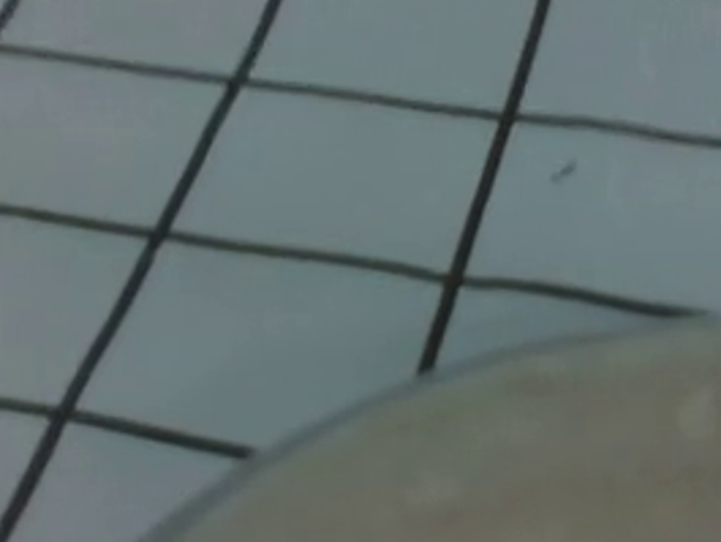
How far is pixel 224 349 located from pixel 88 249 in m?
0.03

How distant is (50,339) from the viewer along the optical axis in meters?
0.26

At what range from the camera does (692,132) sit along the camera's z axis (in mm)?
291

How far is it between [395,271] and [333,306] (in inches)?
0.54

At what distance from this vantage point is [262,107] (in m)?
0.30

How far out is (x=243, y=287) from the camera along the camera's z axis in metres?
0.27

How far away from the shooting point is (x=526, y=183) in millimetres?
282

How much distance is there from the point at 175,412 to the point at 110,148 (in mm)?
63

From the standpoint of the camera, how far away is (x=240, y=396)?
0.819ft

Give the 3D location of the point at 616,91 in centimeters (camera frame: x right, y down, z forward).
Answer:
(4.6, -3.2, 29.9)

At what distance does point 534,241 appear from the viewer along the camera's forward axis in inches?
10.76

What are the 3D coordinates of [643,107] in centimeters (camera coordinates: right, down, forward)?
(5.0, -2.9, 29.6)

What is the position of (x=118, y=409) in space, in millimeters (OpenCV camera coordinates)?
(-37, 21, 252)

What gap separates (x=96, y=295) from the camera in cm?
26.7

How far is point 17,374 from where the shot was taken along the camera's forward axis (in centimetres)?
25.6
